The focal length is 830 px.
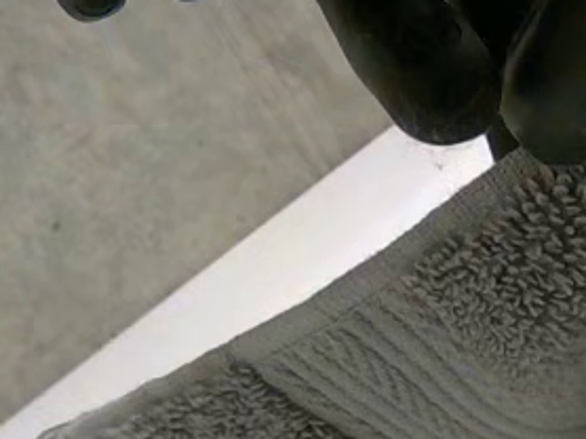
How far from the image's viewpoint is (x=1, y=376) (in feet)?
2.257

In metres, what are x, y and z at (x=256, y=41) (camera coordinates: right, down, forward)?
(-0.029, -0.152, 0.723)

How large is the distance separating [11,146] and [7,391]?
0.626ft

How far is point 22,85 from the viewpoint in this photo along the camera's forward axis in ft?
2.186

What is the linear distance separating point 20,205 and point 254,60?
21.9 centimetres

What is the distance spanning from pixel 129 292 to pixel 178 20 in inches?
8.89

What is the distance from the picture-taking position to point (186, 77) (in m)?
0.707

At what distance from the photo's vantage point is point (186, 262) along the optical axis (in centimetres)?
72.6

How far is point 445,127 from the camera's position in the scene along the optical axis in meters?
0.126

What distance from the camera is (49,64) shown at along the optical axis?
2.199 feet

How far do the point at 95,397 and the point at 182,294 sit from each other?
0.389 feet

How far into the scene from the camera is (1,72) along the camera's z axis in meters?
0.660

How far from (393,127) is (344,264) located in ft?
0.820

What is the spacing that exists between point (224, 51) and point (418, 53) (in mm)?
606

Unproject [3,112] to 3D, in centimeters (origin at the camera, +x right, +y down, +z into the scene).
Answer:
(-21.2, -7.9, 66.4)

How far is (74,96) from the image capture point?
68.0 centimetres

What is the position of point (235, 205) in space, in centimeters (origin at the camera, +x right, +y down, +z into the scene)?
(-4.7, -1.2, 73.4)

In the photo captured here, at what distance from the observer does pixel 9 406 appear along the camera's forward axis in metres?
0.692
